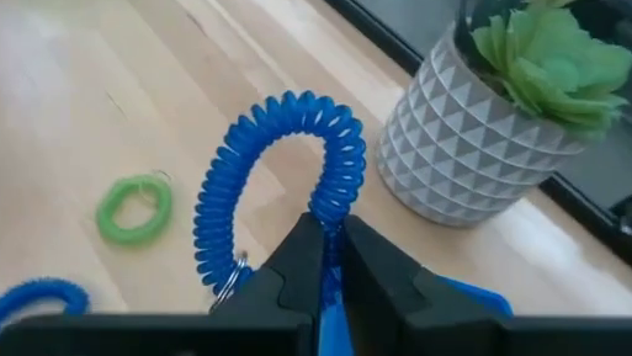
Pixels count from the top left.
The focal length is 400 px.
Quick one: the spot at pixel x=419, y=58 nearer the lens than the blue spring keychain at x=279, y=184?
no

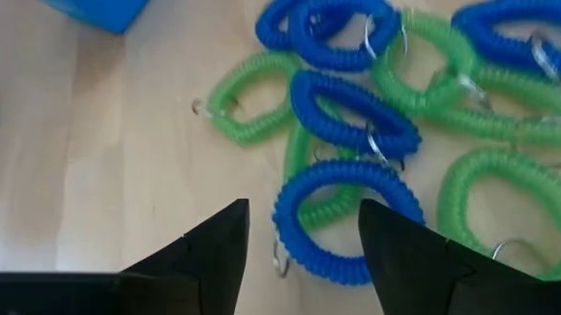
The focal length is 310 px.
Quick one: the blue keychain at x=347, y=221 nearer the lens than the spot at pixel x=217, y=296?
no

